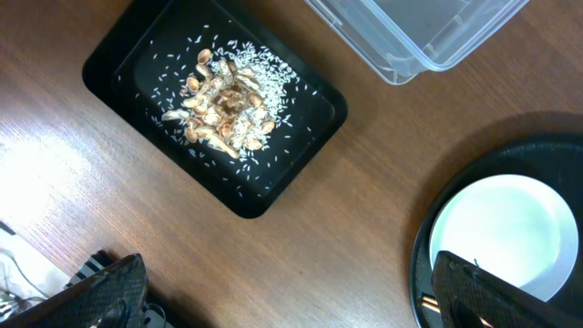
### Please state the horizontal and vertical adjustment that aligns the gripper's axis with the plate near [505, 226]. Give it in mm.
right by 279 mm / down by 170 mm

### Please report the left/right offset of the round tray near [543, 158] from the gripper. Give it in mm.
right by 323 mm

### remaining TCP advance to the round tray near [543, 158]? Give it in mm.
around 273 mm

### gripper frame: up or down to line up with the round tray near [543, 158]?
down

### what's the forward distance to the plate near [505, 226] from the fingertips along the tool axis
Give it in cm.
around 24.0 cm

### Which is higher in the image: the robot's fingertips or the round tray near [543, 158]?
the round tray near [543, 158]

